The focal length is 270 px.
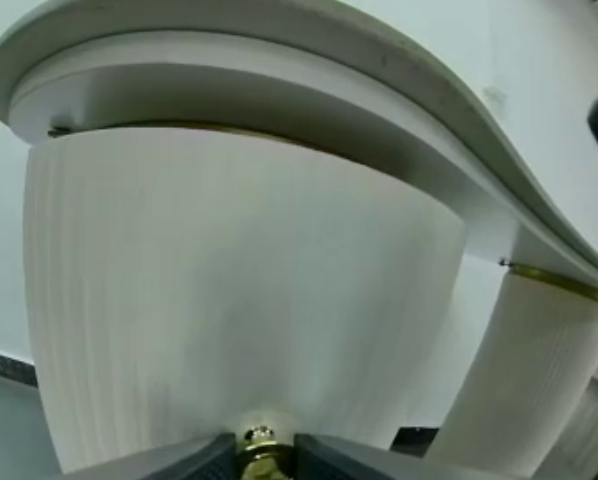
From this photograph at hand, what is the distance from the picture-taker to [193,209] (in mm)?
95

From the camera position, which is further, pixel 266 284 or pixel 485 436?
pixel 485 436

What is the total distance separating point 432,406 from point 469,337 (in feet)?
1.006

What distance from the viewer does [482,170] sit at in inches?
6.43

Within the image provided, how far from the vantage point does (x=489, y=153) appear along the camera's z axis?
14.9cm

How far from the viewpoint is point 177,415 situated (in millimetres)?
87

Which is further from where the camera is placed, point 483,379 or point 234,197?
point 483,379

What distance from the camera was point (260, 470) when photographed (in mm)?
79

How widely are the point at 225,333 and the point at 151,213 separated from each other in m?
0.055

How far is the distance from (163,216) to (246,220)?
0.103ft

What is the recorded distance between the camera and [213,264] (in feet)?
0.316

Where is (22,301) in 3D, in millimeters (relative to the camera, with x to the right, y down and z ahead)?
(-933, 155, 608)

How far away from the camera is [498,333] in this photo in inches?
20.88

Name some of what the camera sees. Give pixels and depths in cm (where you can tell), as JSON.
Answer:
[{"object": "drawer", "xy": [229, 294], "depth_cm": 9.7}, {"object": "small brass knob", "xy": [266, 450]}, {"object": "counter", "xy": [283, 46]}]

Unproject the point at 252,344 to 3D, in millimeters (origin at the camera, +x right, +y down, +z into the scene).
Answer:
(-18, 41, 98)

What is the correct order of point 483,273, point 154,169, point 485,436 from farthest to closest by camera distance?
point 483,273
point 485,436
point 154,169

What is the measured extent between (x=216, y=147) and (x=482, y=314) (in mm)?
1049

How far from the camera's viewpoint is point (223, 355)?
9.5 centimetres
